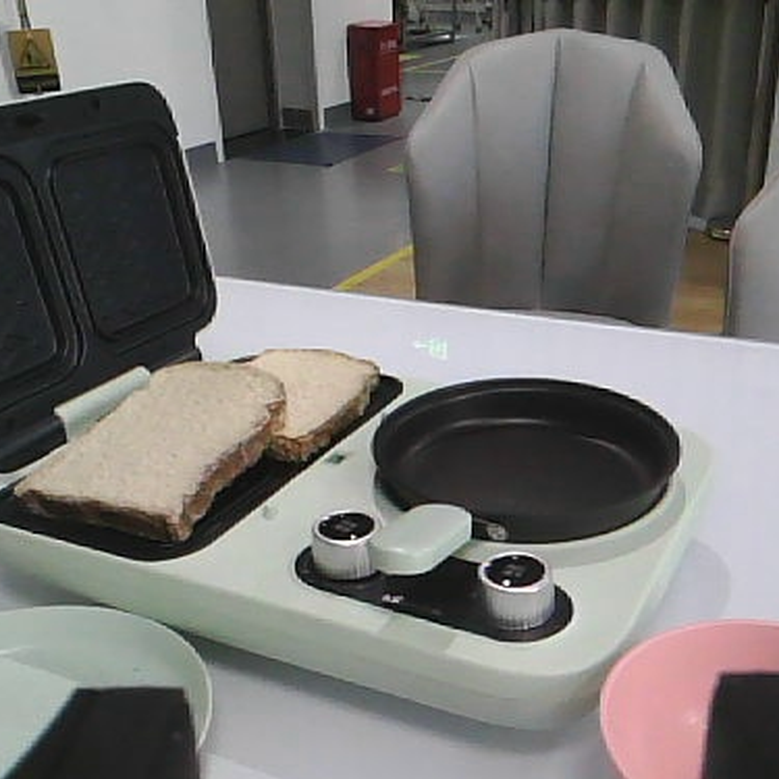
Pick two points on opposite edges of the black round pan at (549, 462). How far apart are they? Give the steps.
Physical size ~ 15.6 cm
Edge pixels: (377, 460), (678, 460)
Size in the image = 678 - 377 = 301 px
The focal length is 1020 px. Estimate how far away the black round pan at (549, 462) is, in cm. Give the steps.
Distance from the camera = focal length * physical size / size in the image = 1020 * 15.6 / 301 = 52.9 cm
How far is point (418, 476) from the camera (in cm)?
55.3
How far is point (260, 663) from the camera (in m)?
0.506
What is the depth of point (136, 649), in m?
0.501
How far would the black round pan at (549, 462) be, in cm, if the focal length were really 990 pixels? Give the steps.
Distance from the camera = focal length * physical size / size in the image = 990 * 15.6 / 301 = 51.3 cm
